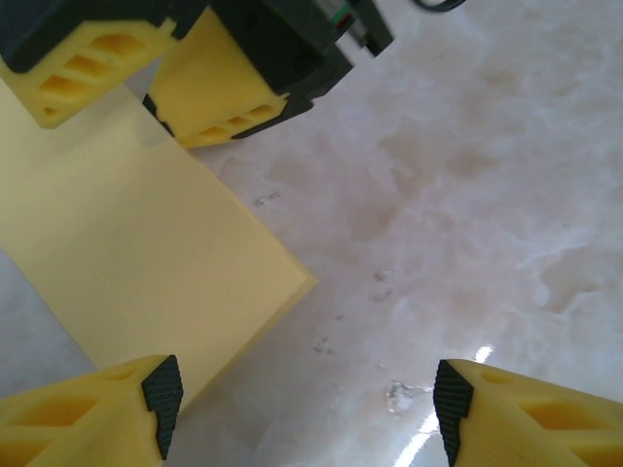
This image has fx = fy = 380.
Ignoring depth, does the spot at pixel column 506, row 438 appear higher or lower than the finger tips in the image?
lower

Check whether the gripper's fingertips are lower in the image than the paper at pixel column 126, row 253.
yes

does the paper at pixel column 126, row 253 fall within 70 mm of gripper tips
no

